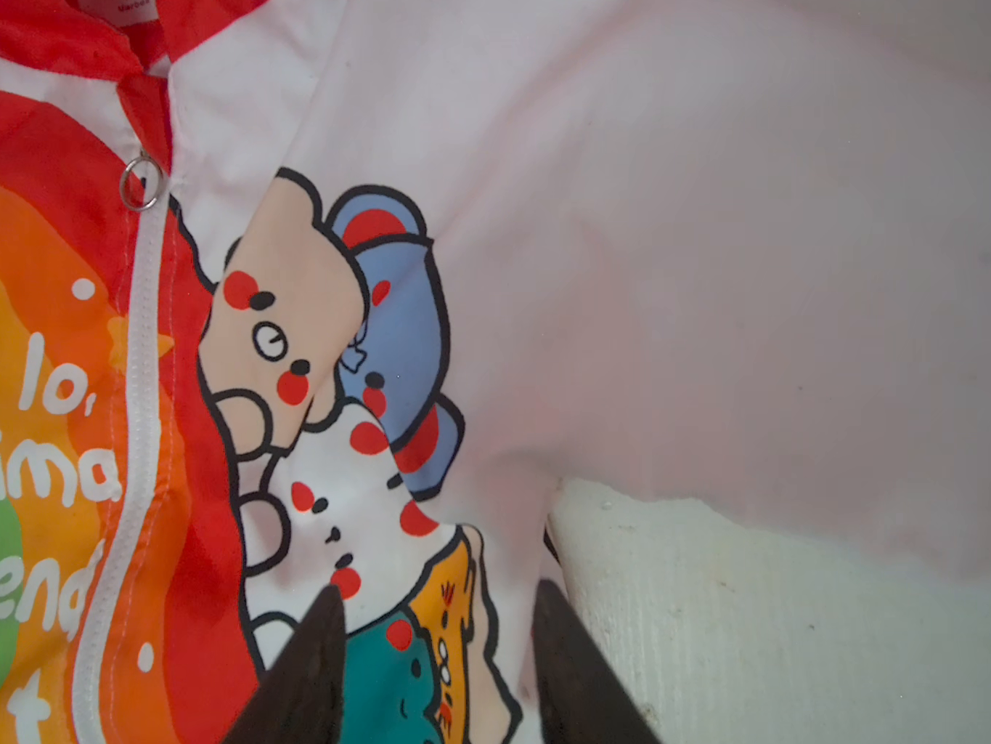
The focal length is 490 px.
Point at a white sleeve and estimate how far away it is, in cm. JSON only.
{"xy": [807, 282], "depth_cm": 15.9}
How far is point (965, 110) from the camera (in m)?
0.154
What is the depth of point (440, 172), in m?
0.174
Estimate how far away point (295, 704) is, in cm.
6.6
